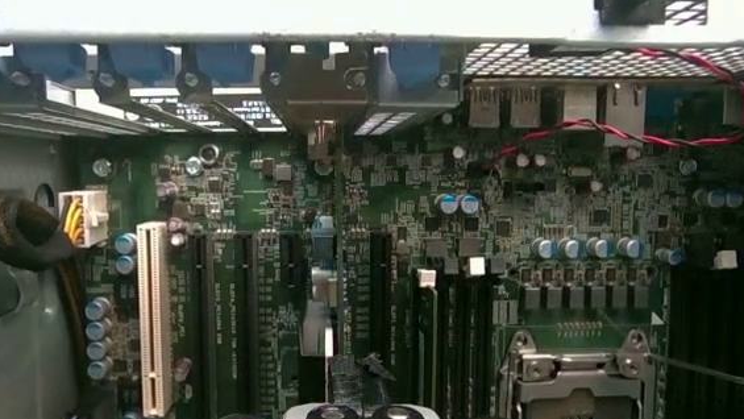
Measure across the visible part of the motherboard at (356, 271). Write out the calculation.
Physical size ≈ 27.3 cm
Endpoints: (87, 261), (669, 284)
Size in pixels = sqrt((669 - 87)^2 + (284 - 261)^2) = 582 px
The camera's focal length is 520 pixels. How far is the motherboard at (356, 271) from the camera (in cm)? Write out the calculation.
Depth = focal length * physical size / size in pixels = 520 * 27.3 / 582 = 24.4 cm
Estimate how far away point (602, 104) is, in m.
0.210
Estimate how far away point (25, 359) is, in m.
0.203
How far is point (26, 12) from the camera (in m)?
0.083
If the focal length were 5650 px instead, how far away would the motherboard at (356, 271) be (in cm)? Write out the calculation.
Depth = focal length * physical size / size in pixels = 5650 * 27.3 / 582 = 265.0 cm
